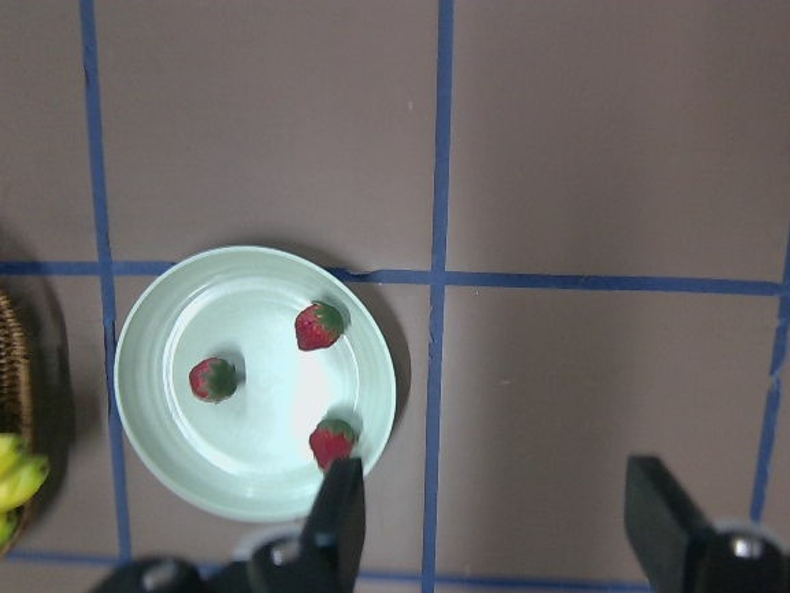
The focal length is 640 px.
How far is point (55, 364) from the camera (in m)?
0.47
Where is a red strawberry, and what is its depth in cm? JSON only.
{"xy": [318, 322], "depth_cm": 42.6}
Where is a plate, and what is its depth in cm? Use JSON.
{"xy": [236, 458], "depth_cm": 47.3}
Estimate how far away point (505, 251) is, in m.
0.44
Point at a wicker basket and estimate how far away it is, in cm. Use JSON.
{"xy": [17, 393], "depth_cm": 45.1}
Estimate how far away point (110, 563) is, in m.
0.50
